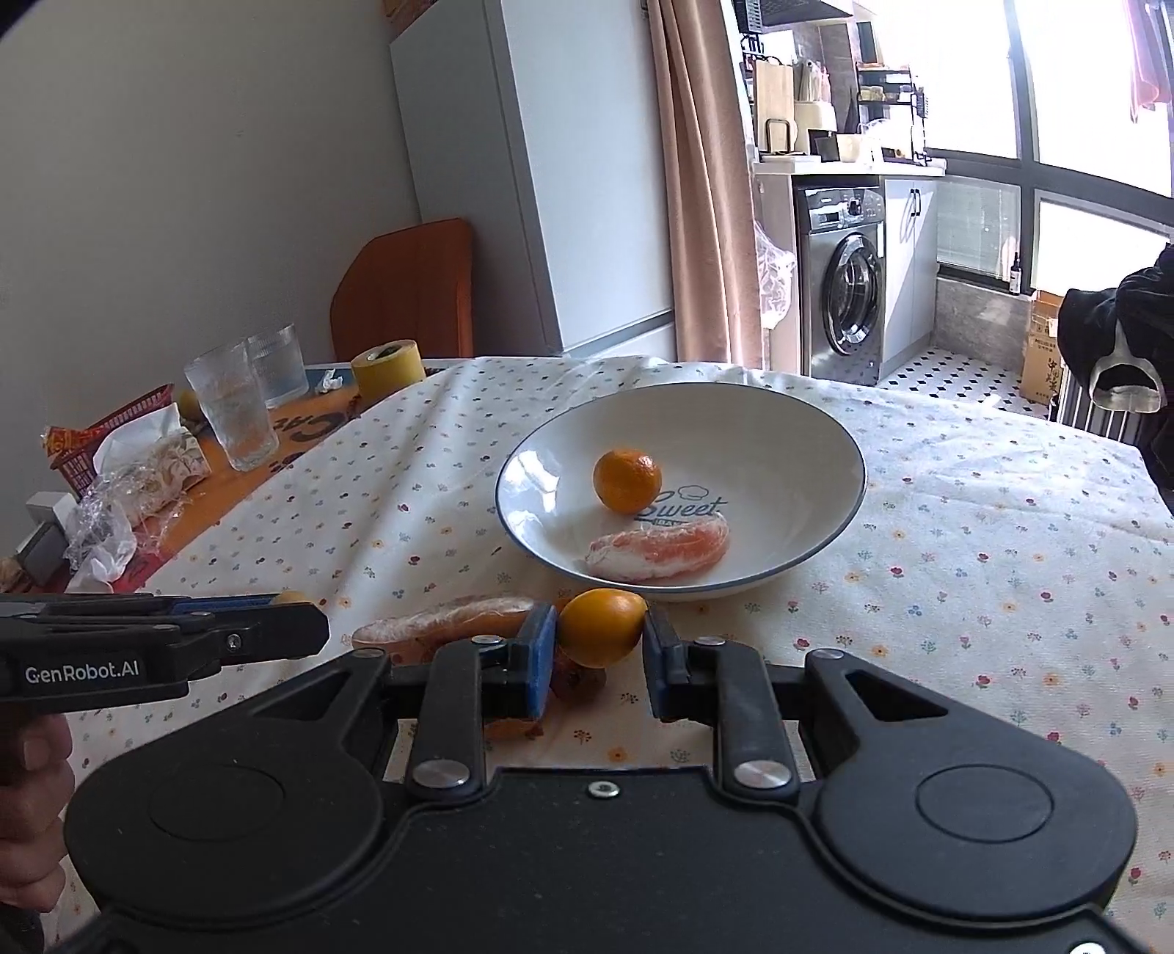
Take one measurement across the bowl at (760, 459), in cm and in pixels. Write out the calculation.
Physical size ≈ 19.7 cm
Opposite edges: (496, 499), (865, 484)
Size in pixels = √((865 − 496)² + (499 − 484)²) = 369 px
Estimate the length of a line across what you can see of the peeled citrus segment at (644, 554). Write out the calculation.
Physical size ≈ 7.2 cm
Opposite edges: (587, 565), (728, 539)
Size in pixels = √((728 − 587)² + (565 − 539)²) = 143 px
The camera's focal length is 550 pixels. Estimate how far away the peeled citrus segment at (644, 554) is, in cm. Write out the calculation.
Depth = focal length × physical size / size in pixels = 550 × 7.2 / 143 = 27.7 cm
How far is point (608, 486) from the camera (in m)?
0.313
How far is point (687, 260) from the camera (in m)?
1.162
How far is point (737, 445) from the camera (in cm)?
35.4
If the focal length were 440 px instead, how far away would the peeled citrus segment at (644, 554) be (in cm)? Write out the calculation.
Depth = focal length × physical size / size in pixels = 440 × 7.2 / 143 = 22.2 cm
